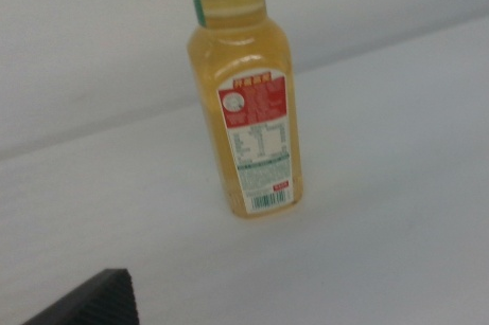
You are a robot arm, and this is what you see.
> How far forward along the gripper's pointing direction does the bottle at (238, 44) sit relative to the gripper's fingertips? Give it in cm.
19.1 cm
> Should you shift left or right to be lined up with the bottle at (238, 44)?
left
